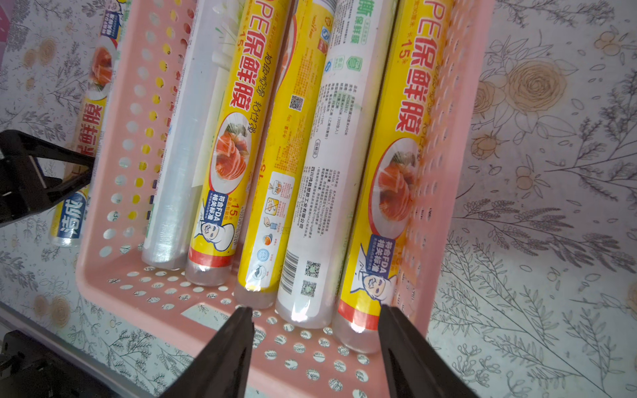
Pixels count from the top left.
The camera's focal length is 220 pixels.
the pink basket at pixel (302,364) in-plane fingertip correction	left: 9 mm, down: 72 mm
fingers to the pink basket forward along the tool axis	24 mm
